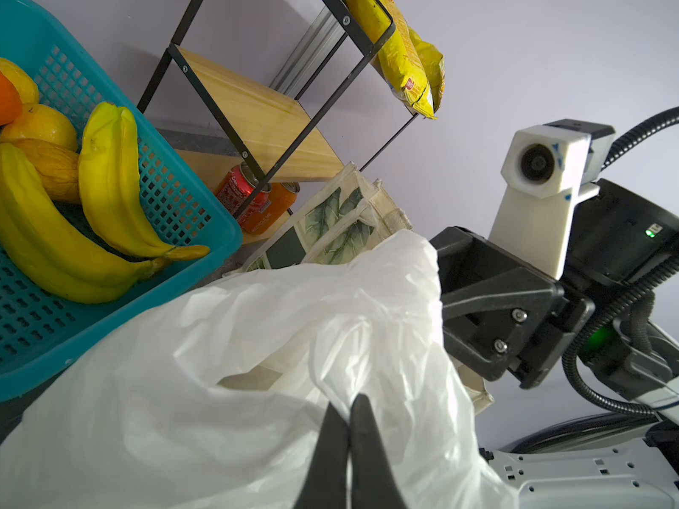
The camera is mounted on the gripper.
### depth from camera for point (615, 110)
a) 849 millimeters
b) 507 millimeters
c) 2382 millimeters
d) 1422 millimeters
b

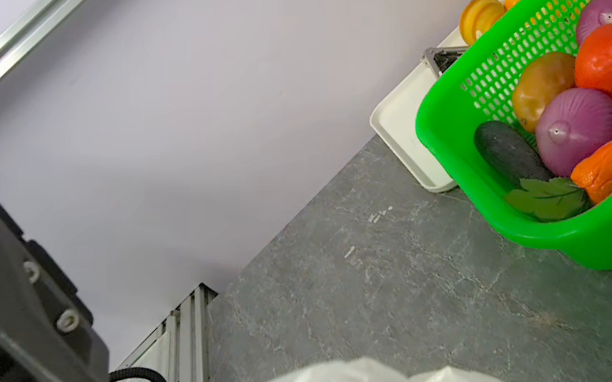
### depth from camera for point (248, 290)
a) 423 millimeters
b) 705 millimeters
b

